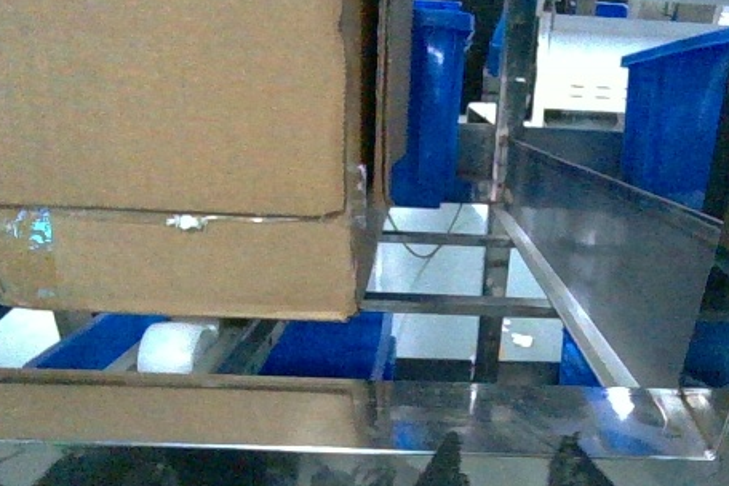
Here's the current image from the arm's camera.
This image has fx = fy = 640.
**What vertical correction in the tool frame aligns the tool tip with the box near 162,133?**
5 millimetres up in the tool frame.

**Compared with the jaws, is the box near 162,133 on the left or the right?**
Pretty sure it's left.

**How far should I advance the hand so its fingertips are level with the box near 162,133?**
164 millimetres along the approach axis.

